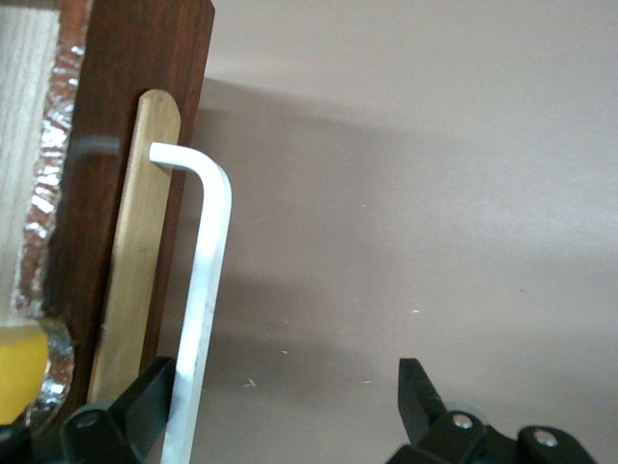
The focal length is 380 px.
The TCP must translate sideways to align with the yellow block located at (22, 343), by 0.10 m to the left.
